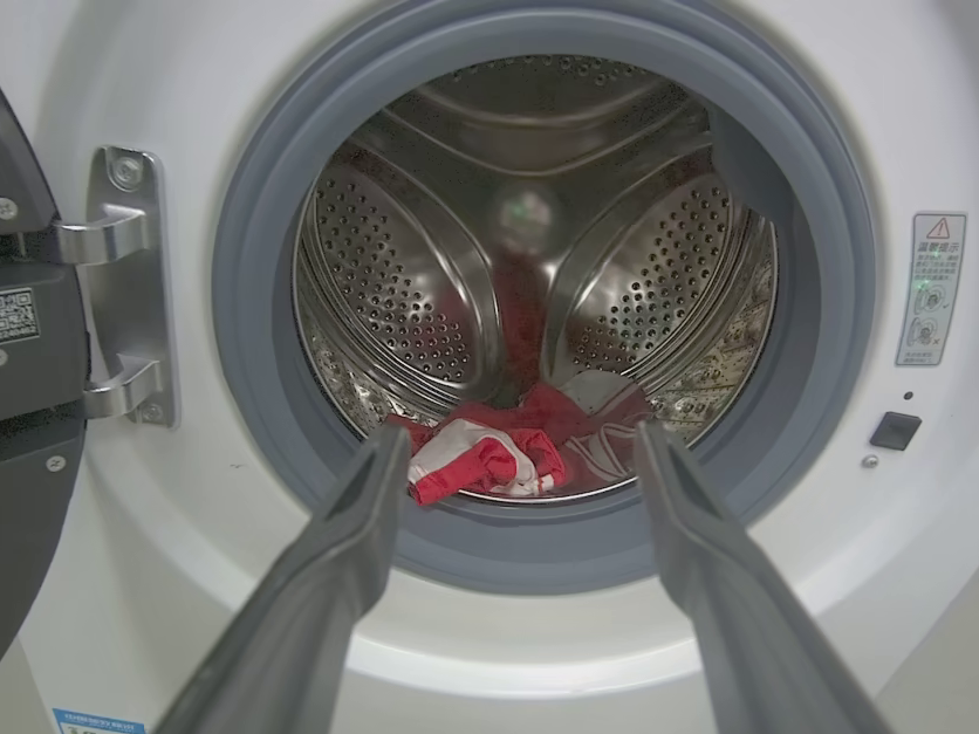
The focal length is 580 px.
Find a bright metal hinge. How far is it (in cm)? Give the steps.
Position in the image: (113, 247)
Edges: (94, 155), (114, 416)
Span in the image = sqrt((114 - 94)**2 + (416 - 155)**2) = 262 px
Real span ~ 12.0 cm
Distance = focal length * real span / span in the image = 580 * 12.0 / 262 = 26.6 cm
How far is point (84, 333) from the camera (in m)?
0.255
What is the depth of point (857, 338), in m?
0.305
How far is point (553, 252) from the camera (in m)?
0.664
